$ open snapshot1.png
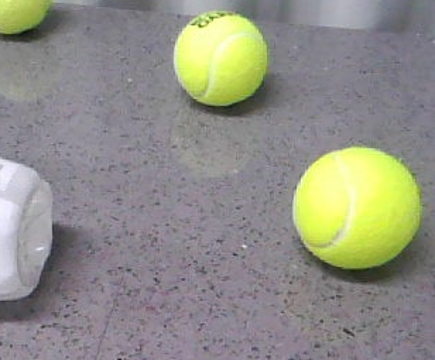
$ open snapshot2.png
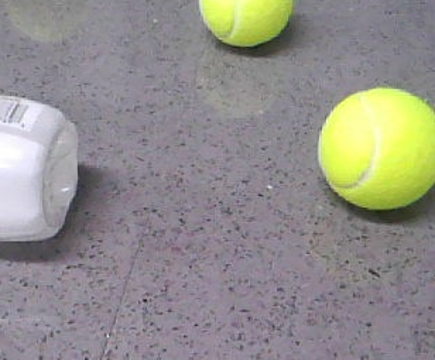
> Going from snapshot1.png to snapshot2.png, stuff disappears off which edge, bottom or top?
top
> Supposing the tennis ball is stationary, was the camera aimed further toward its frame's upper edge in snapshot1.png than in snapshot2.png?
yes
